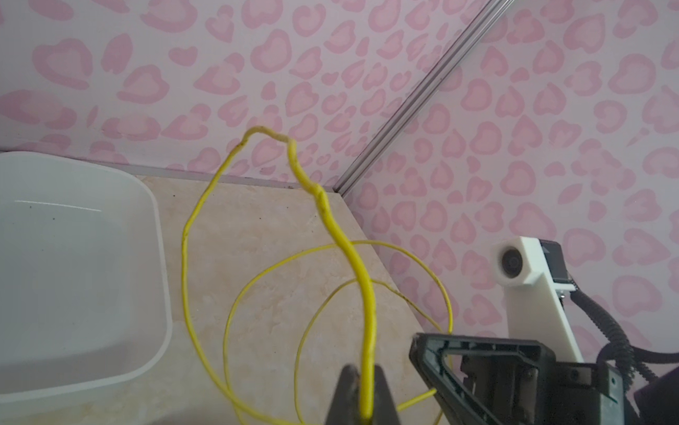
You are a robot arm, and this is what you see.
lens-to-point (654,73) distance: 23 inches
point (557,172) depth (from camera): 27 inches
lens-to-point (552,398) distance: 8 inches
